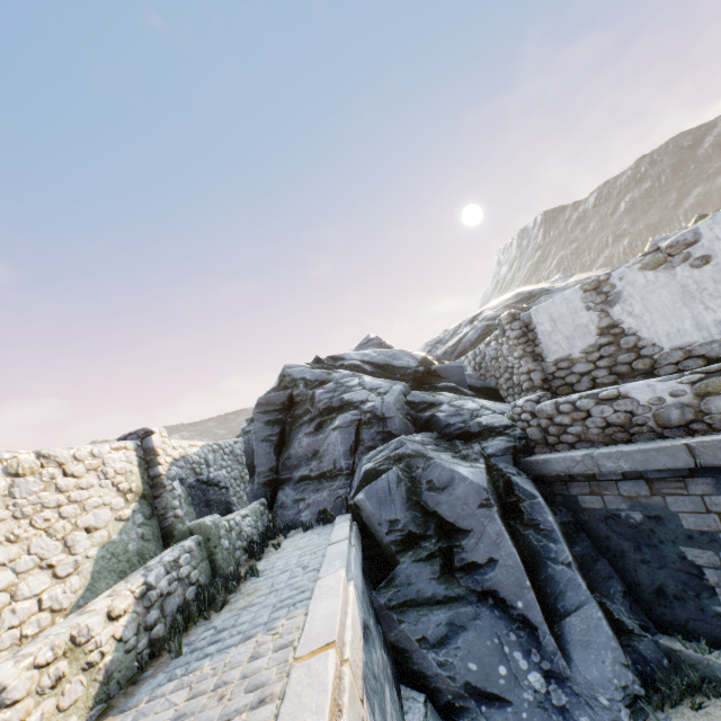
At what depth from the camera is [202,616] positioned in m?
5.18

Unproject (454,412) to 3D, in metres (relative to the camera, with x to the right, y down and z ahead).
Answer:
(2.34, 1.30, 8.98)

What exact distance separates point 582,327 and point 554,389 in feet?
5.12

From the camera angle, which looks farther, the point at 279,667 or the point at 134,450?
the point at 134,450

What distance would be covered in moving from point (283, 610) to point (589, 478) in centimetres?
578

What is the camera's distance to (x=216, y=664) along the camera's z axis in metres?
3.64

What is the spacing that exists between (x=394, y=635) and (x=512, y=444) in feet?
14.2

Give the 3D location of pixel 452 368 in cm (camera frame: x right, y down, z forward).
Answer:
(272, 25, 1070)

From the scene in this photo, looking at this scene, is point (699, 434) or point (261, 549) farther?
point (261, 549)

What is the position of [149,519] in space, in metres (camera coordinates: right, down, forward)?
(-3.80, 2.87, 6.49)

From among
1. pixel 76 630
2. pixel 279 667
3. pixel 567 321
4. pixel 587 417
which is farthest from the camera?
pixel 567 321

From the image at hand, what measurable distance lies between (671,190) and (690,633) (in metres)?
106

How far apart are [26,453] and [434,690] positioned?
23.2ft

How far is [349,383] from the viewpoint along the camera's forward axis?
10.5m

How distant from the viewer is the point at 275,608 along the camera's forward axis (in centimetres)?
450

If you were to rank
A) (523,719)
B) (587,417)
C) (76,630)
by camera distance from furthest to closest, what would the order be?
(587,417)
(523,719)
(76,630)

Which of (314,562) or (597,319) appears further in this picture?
(597,319)

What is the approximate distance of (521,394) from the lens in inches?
368

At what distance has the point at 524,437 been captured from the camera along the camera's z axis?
7.99m

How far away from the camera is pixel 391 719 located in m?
4.27

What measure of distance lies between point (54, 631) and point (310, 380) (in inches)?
315

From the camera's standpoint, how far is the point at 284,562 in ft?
21.1

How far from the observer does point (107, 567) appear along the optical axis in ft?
17.2
